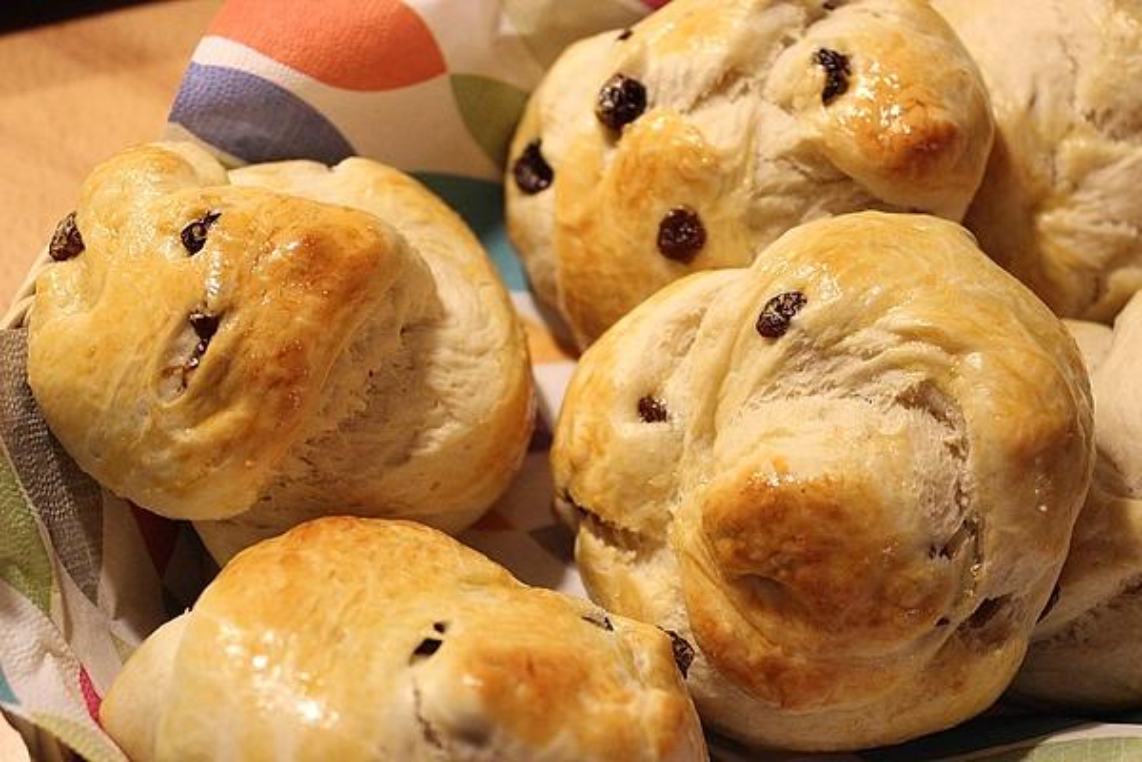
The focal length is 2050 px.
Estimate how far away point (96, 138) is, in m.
0.474
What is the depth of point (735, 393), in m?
0.348
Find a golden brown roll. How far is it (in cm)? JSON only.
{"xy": [834, 479], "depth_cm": 32.7}
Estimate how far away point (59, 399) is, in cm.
35.1
